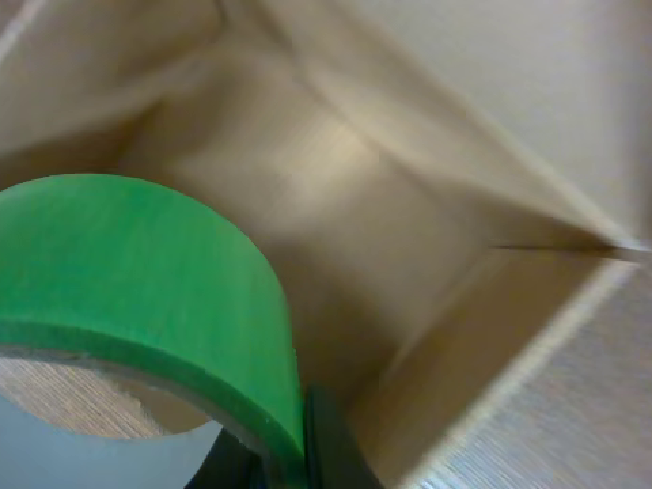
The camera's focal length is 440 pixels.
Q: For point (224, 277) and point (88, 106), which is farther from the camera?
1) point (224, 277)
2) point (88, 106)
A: 2) point (88, 106)
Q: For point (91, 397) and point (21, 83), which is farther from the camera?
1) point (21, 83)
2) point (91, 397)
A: 2) point (91, 397)
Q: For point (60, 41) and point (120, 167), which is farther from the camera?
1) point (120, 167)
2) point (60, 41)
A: 1) point (120, 167)
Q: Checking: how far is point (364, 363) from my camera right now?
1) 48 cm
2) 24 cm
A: 2) 24 cm
